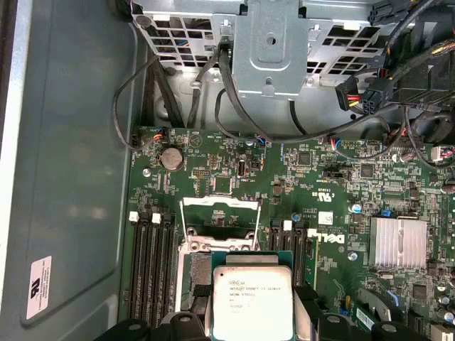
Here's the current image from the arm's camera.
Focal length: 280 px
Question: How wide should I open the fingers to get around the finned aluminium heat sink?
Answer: 4.8 cm

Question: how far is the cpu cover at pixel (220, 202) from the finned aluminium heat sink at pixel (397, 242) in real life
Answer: 15.9 cm

